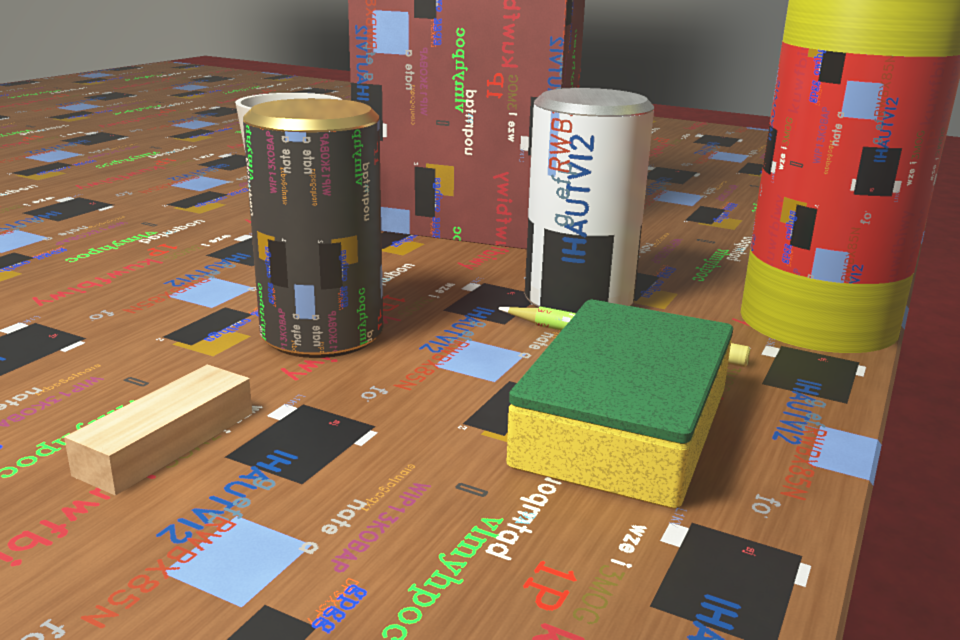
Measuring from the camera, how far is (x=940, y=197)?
10.616 feet

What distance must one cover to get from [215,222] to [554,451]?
40.4cm

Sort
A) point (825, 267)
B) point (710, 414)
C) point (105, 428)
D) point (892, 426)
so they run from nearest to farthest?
point (105, 428) → point (710, 414) → point (825, 267) → point (892, 426)

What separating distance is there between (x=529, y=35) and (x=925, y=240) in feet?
8.438

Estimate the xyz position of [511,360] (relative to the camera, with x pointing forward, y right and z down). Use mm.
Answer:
(461, 16, 21)

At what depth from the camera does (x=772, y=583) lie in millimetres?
306

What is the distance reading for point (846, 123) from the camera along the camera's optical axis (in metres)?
0.437

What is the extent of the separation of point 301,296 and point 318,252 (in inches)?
0.98

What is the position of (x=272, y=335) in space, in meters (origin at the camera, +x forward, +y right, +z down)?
(0.457, -0.107, 0.008)

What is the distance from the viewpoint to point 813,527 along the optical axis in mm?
336

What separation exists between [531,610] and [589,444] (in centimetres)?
7.7

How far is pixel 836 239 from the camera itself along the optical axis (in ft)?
1.502

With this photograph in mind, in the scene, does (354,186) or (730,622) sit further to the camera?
(354,186)

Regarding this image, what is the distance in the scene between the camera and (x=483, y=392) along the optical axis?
42.8 centimetres

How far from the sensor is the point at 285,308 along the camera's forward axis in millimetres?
445

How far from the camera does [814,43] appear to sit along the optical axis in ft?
1.434

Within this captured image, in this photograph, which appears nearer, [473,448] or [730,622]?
[730,622]
